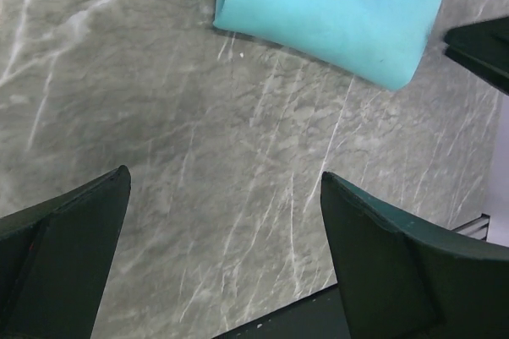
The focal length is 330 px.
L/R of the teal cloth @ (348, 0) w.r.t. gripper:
right
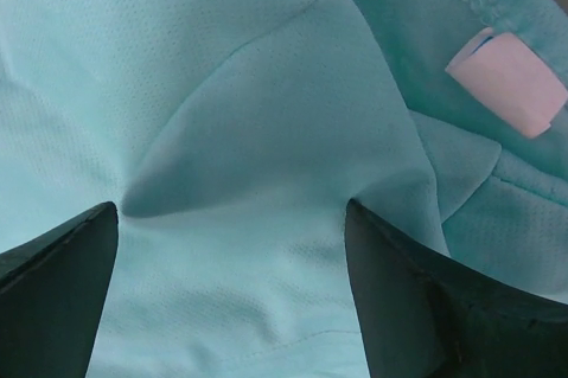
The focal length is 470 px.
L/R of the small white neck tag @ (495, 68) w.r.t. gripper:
right
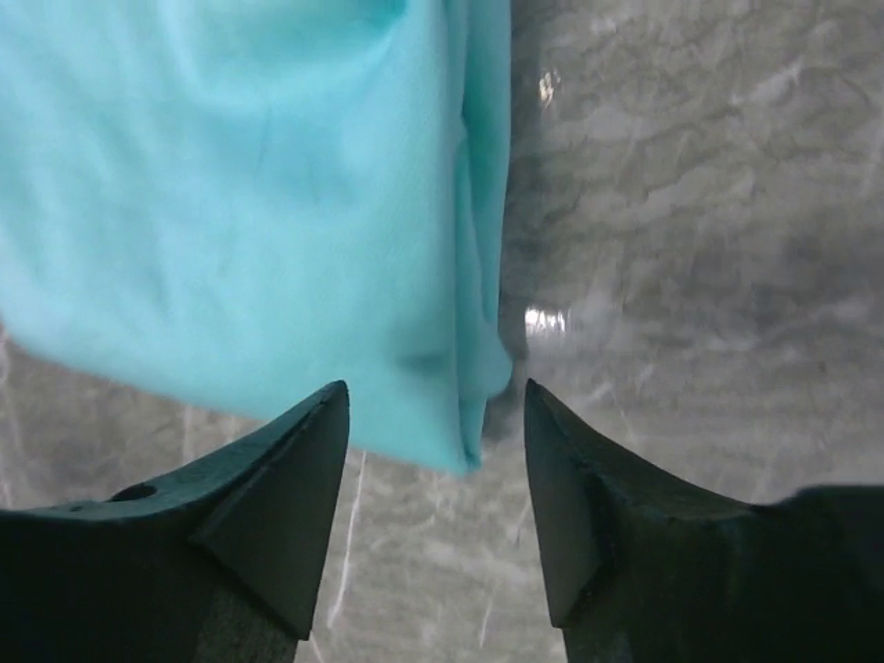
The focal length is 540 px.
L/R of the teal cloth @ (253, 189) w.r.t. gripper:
left
